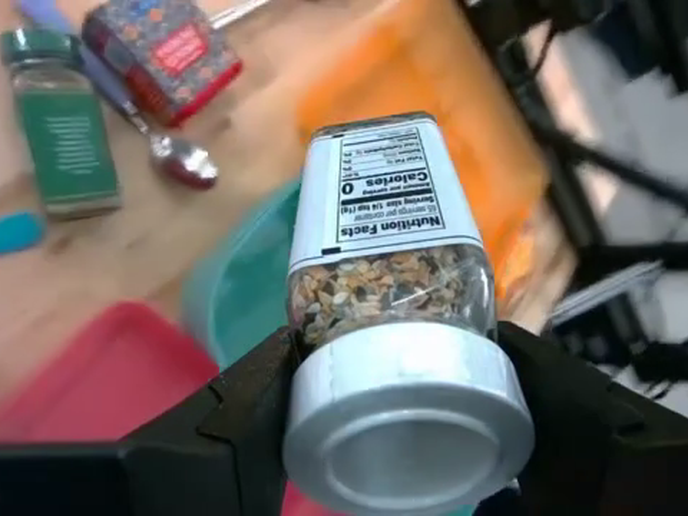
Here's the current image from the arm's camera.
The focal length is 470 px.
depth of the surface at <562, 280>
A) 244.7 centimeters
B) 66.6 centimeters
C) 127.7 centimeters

B

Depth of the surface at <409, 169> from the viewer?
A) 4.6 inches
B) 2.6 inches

A

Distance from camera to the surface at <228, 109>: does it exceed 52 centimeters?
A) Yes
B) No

B

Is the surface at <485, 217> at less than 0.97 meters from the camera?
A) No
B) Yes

B

